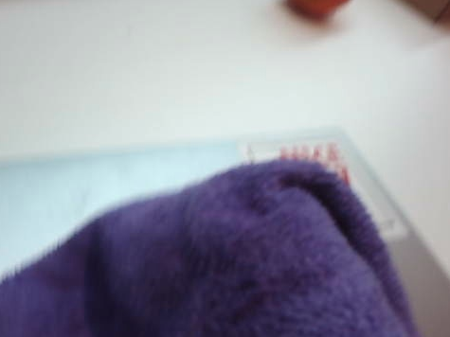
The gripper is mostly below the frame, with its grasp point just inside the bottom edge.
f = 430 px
lateral gap from the gripper to the lid at [30, 197] (millimeters): left: 79
axial distance tip to the lid at [30, 197] (millimeters): 120
